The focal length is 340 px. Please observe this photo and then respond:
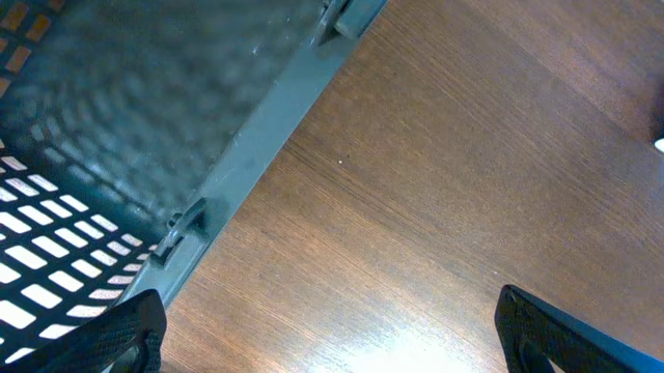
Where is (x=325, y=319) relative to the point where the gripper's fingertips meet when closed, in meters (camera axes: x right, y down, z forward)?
(-0.009, 0.134, 0.329)

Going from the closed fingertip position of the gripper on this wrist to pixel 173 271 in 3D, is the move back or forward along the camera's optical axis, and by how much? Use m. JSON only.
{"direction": "forward", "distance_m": 0.125}

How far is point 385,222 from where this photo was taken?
16.44 inches

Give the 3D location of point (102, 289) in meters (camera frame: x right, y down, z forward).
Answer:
(-0.184, 0.082, 0.266)

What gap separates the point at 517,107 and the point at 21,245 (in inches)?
20.30

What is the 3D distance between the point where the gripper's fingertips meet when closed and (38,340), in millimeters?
224

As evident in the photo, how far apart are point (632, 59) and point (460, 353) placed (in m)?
0.435

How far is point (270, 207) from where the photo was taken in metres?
0.406

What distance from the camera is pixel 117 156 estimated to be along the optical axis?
1.181ft

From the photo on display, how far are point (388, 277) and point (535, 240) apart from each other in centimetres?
19.8

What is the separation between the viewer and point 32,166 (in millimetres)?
344

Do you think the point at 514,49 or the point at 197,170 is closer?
the point at 197,170

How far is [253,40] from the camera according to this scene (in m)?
0.357

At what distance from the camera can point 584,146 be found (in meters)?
0.426

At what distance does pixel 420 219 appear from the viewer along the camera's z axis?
1.379 ft

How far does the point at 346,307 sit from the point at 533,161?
0.988 ft

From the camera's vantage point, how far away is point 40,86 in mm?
346

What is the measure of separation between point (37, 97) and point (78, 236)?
16.4 cm

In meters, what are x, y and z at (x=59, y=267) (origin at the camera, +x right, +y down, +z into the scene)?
(-0.214, 0.063, 0.261)

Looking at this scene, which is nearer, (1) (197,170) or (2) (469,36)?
(1) (197,170)

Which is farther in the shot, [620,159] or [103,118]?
[620,159]

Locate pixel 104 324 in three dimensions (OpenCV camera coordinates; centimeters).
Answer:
(-4.9, 3.0, 7.2)

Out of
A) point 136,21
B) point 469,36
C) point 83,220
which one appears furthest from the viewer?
point 469,36

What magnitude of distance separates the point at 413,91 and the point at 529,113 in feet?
0.495

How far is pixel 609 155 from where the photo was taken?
16.92 inches

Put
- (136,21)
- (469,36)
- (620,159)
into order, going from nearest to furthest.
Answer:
(136,21) < (469,36) < (620,159)

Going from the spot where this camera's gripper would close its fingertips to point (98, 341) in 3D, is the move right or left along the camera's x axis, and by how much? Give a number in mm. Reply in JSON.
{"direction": "left", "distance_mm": 48}
